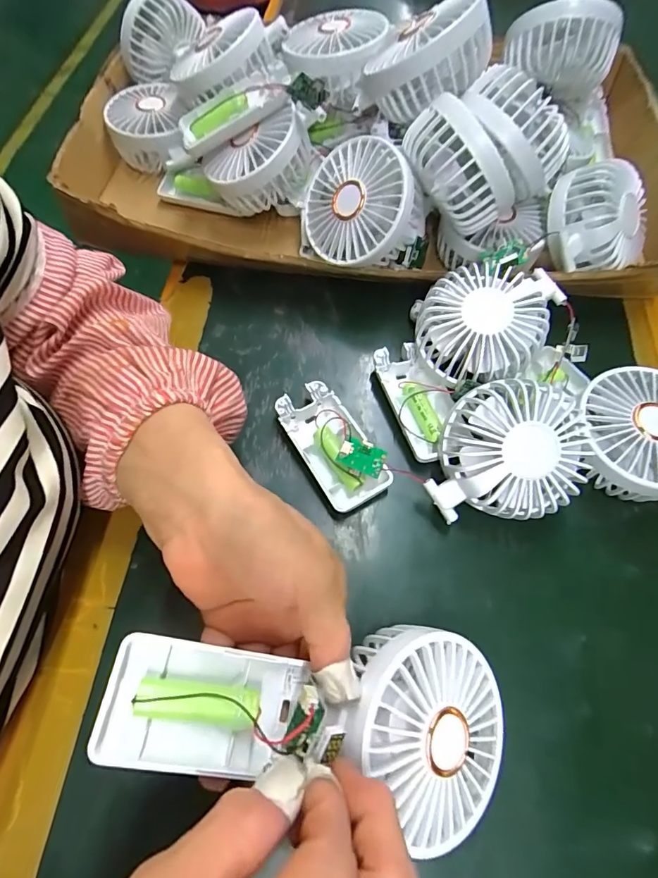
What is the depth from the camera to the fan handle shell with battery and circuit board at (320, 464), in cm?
30.2
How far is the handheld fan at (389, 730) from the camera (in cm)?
18.5
